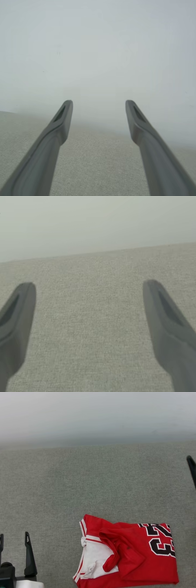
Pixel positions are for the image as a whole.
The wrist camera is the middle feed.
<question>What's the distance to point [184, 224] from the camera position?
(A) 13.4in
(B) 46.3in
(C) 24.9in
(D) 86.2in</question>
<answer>(C)</answer>
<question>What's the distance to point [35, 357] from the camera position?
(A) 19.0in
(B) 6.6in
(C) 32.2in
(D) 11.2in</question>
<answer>(D)</answer>
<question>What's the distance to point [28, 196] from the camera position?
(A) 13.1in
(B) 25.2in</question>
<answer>(B)</answer>
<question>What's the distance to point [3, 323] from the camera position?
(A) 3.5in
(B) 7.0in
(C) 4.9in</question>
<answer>(A)</answer>
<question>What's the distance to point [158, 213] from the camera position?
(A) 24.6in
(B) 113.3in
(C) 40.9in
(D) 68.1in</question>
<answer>(A)</answer>
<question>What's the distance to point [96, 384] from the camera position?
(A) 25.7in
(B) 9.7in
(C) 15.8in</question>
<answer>(B)</answer>
